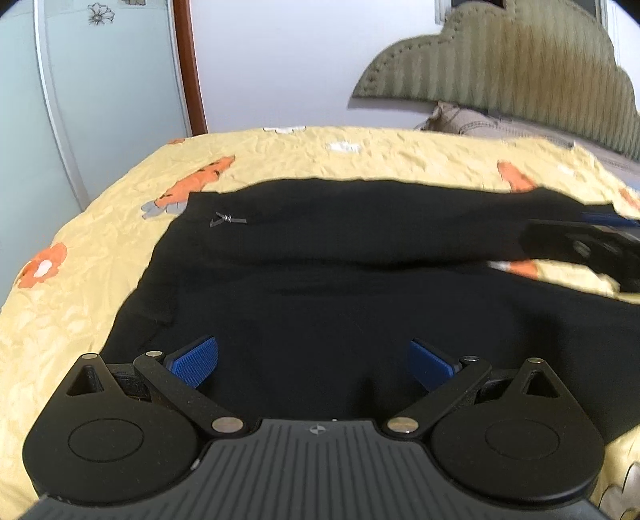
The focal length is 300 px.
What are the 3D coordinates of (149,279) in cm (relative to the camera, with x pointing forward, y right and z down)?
(28.9, -18.0, 1.0)

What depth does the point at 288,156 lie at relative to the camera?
0.526 m

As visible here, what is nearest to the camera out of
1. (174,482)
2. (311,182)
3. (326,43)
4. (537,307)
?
(174,482)

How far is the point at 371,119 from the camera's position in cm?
122.9

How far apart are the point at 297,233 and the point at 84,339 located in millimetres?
257

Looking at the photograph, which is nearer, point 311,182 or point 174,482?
point 174,482

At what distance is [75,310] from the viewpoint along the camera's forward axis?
0.256m

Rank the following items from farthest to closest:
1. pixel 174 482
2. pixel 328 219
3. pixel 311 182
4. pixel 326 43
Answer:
pixel 326 43, pixel 311 182, pixel 328 219, pixel 174 482

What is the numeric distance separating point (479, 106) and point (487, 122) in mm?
294

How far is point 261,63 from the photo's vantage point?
43.12 inches

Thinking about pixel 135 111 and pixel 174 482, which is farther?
pixel 135 111

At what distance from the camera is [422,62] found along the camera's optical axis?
993 millimetres

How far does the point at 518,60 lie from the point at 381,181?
123.5 centimetres

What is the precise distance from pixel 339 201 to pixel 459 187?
7.60 inches

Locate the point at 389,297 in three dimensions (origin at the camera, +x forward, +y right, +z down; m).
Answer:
(0.249, 0.062, 0.023)

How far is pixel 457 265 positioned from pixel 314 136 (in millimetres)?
486

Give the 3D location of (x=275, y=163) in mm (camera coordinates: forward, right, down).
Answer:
(502, -72, -185)

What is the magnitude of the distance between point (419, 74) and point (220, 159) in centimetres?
100.5

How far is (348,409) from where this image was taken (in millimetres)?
185

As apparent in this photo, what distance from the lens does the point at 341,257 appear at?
0.291 m

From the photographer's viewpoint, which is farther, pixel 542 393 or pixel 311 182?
pixel 311 182

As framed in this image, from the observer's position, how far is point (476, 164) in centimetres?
49.4

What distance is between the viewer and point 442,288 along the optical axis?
24.3 cm
